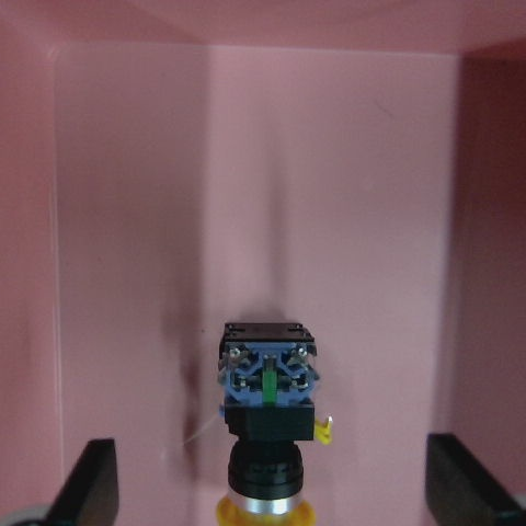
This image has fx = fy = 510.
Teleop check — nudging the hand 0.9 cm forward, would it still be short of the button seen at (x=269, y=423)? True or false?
True
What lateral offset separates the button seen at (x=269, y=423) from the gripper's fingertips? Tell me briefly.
For the button seen at (x=269, y=423): 0.2 cm to the right.
